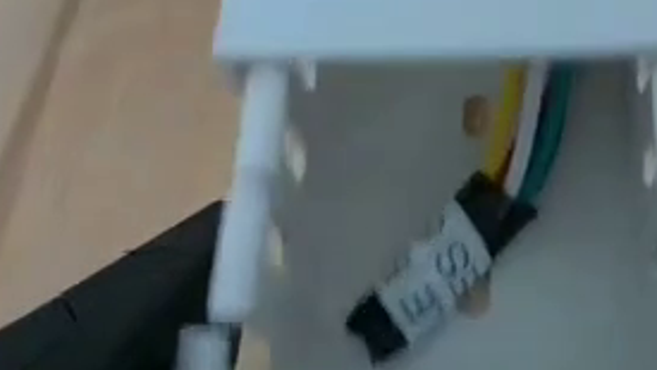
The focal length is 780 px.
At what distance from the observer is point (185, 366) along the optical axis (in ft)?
0.27

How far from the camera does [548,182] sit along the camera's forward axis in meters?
0.12

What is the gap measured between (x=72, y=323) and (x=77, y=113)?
3.85 inches

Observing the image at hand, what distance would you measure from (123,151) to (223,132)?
0.068ft

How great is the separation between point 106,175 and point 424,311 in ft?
0.24

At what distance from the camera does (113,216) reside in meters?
0.15

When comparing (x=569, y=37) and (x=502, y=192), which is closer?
(x=569, y=37)

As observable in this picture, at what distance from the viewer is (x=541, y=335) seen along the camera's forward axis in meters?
0.12

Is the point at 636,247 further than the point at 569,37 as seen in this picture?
Yes

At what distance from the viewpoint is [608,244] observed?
11.6 cm

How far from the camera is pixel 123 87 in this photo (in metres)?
0.16

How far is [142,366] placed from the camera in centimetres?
7.3

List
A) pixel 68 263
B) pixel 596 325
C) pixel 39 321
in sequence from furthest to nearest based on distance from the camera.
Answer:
pixel 68 263 > pixel 596 325 > pixel 39 321

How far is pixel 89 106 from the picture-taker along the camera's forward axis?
0.530 feet

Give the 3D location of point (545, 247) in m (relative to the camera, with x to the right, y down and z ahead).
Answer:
(0.033, 0.009, 0.118)

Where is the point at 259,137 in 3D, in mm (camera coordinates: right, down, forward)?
(-8, -6, 91)

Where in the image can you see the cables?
(529, 115)

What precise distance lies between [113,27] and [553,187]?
0.331ft
